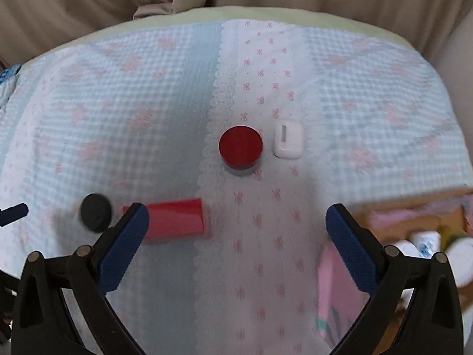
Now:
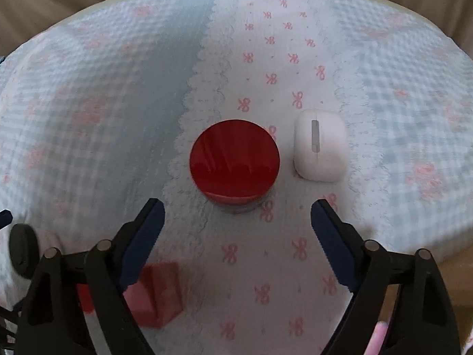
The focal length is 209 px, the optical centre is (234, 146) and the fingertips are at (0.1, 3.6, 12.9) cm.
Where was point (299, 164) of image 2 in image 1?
[275, 149]
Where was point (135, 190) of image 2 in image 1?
[181, 167]
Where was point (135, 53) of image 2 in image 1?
[168, 79]
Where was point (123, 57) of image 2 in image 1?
[159, 81]
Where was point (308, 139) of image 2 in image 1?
[280, 135]
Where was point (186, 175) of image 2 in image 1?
[213, 157]
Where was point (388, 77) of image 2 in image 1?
[341, 94]
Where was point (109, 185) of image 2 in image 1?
[163, 165]
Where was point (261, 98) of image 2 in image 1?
[254, 113]
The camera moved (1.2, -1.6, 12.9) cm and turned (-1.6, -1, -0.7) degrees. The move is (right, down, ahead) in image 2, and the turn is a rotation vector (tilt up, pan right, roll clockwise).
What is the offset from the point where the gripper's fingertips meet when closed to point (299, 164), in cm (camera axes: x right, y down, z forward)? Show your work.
In image 1: (275, 149)
Lens distortion: too large to triangulate
Depth ≈ 14.4 cm
Right of the camera = (x − centre x) × depth ÷ focal length = (299 − 234) × 14.4 ÷ 209 = 4.5 cm
Down from the camera = (y − centre y) × depth ÷ focal length = (164 − 146) × 14.4 ÷ 209 = 1.2 cm
From the fingertips = (right, down, depth) − fingertips = (4.5, 1.2, 14.4) − (0.1, 3.6, 12.9) = (4.4, -2.4, 1.5) cm
Would the fingertips close on that exact spot? no
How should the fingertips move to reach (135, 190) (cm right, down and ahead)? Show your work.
In image 1: (181, 167)
Lens distortion: too large to triangulate
Depth ≈ 15.1 cm
Right of the camera ≈ -8.0 cm
Down from the camera ≈ 3.6 cm
From the fingertips = (right, down, depth) − fingertips = (-8.0, 3.6, 15.1) − (0.1, 3.6, 12.9) = (-8.1, 0.0, 2.2) cm
Would the fingertips close on that exact spot? no
